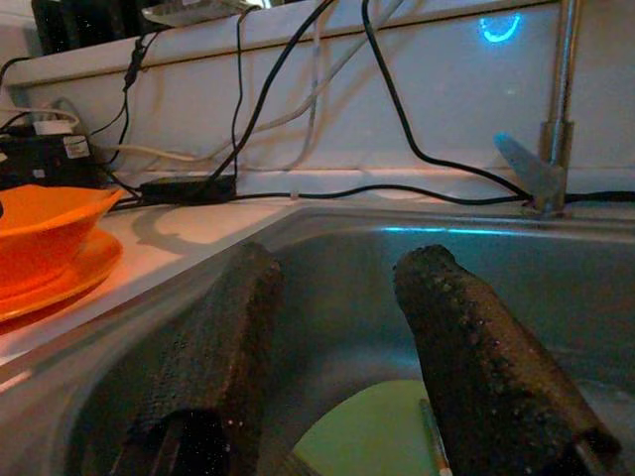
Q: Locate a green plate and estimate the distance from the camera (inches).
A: (371, 437), 13.8 in
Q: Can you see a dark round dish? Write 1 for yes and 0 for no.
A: 0
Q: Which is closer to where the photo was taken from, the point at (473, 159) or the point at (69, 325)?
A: point at (69, 325)
